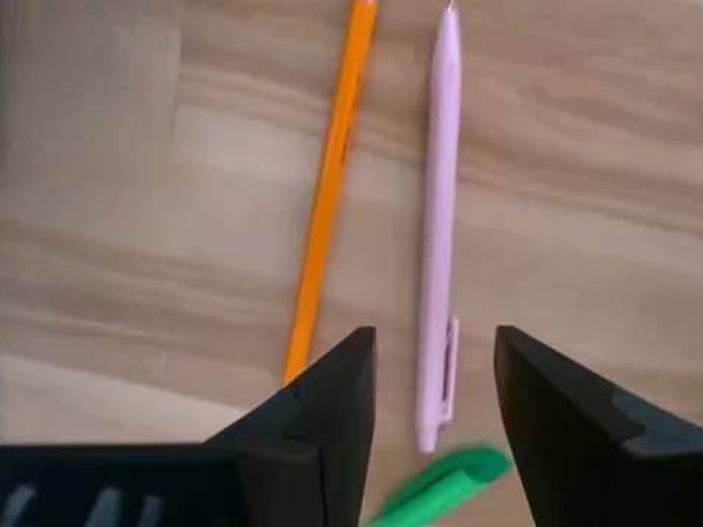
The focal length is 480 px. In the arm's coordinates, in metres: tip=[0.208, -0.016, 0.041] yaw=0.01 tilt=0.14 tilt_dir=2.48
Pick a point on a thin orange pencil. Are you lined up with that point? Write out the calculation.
Thin orange pencil: pixel (330, 174)
Going straight down, the gripper lands at: (446, 275)
Offset right in the image: about -0.039 m
Offset up in the image: about 0.033 m
Image right, in the arm's axes = (cos(yaw), sin(yaw)) = (cos(0.01), sin(0.01)) = (1.000, 0.010)
Image up, in the arm's axes = (-sin(yaw), cos(yaw)) = (-0.010, 1.000)
Move = offset right * image right + offset up * image up = -0.039 * (1.000, 0.010) + 0.033 * (-0.010, 1.000) = (-0.039, 0.033) m
Target = tip + move = (0.208, -0.016) + (-0.039, 0.033) = (0.169, 0.017) m
Distance to move = sqrt((-0.039)^2 + 0.033^2) = 0.051 m
Lined up (within 0.02 m)? 0.051 >= 0.02, so no
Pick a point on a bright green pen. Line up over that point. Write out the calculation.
Bright green pen: pixel (448, 476)
Going straight down, the gripper lands at: (446, 275)
Offset right in the image: about 0.003 m
Offset up in the image: about -0.077 m
Image right, in the arm's axes = (cos(yaw), sin(yaw)) = (cos(0.01), sin(0.01)) = (1.000, 0.010)
Image up, in the arm's axes = (-sin(yaw), cos(yaw)) = (-0.010, 1.000)
Move = offset right * image right + offset up * image up = 0.003 * (1.000, 0.010) + (-0.077) * (-0.010, 1.000) = (0.004, -0.077) m
Target = tip + move = (0.208, -0.016) + (0.004, -0.077) = (0.212, -0.093) m
Distance to move = sqrt(0.004^2 + (-0.077)^2) = 0.077 m
Lined up already (within 0.02 m)? 0.077 >= 0.02, so no
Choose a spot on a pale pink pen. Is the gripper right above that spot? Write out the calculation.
Pale pink pen: pixel (441, 220)
Going straight down, the gripper lands at: (446, 275)
Offset right in the image: about -0.002 m
Offset up in the image: about 0.019 m
Image right, in the arm's axes = (cos(yaw), sin(yaw)) = (cos(0.01), sin(0.01)) = (1.000, 0.010)
Image up, in the arm's axes = (-sin(yaw), cos(yaw)) = (-0.010, 1.000)
Move = offset right * image right + offset up * image up = -0.002 * (1.000, 0.010) + 0.019 * (-0.010, 1.000) = (-0.002, 0.019) m
Target = tip + move = (0.208, -0.016) + (-0.002, 0.019) = (0.206, 0.003) m
Distance to move = sqrt((-0.002)^2 + 0.019^2) = 0.019 m
Lined up (within 0.02 m)? 0.019 < 0.02, so yes
